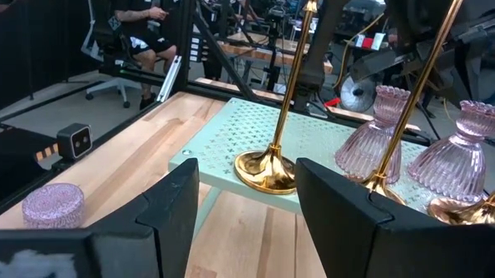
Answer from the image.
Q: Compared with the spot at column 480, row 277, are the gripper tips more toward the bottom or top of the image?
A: top
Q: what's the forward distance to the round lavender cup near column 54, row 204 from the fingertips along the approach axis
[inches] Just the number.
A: 6.4
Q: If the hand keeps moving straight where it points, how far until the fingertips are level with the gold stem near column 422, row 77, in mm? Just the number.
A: 106
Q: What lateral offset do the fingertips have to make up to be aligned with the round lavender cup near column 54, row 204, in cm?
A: left 20.9
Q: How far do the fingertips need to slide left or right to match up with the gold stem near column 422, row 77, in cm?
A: right 13.6
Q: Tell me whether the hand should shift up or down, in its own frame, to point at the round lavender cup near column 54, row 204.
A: down
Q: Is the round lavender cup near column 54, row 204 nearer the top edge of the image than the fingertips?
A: no
